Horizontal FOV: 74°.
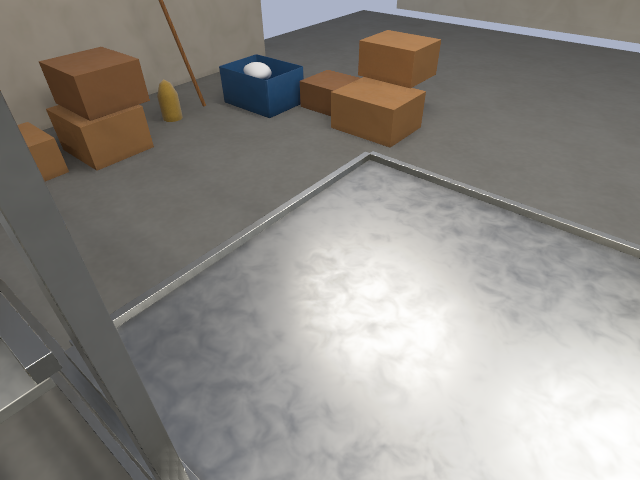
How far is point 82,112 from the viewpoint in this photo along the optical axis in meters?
3.12

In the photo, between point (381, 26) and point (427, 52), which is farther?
point (381, 26)

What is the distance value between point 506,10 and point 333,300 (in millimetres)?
7165

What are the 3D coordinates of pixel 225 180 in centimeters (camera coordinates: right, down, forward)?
(-68.9, -43.4, 311.7)

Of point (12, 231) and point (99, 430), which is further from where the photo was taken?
point (99, 430)

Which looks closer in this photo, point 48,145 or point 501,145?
point 48,145

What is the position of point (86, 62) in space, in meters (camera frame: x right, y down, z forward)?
(-1.721, -1.309, 3.150)

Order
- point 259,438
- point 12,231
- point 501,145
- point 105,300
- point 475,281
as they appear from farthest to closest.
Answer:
point 501,145, point 105,300, point 475,281, point 259,438, point 12,231

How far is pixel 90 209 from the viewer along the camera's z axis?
2.85 metres

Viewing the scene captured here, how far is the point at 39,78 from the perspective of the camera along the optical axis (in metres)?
3.65

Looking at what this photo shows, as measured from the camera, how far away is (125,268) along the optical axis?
94.31 inches

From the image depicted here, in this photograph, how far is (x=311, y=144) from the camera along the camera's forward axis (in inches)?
139.55

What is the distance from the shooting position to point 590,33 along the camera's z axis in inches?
235.88

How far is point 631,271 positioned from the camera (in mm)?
1093

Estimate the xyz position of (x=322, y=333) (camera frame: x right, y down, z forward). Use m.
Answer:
(0.006, 0.208, 0.952)

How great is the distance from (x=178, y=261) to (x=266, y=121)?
193.4cm

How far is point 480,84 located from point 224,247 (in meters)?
4.31

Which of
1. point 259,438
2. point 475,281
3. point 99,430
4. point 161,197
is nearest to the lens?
point 259,438

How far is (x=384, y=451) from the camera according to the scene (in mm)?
750

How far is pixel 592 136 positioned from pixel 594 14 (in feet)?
11.47

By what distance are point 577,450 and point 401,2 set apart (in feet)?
26.88

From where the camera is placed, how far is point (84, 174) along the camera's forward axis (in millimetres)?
3209

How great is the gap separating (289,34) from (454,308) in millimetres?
6231
